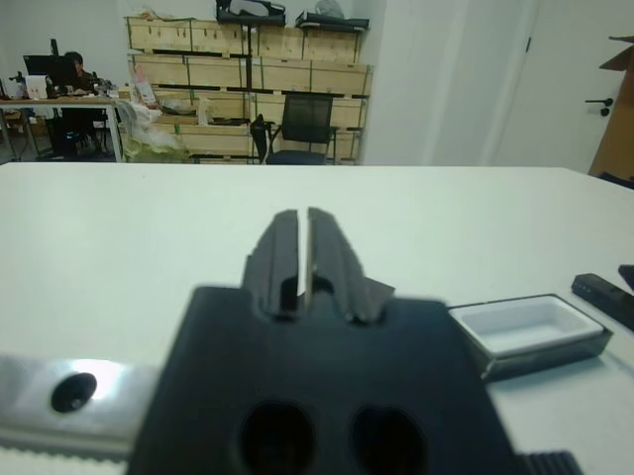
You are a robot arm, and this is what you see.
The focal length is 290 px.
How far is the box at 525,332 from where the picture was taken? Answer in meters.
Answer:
0.21
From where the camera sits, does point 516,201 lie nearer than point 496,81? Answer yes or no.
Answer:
Yes
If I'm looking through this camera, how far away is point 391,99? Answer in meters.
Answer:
2.26
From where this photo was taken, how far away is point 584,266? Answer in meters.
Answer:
0.31
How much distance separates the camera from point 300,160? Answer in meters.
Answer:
2.11
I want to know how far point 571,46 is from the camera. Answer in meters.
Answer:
1.82
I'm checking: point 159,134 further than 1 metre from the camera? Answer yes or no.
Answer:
Yes
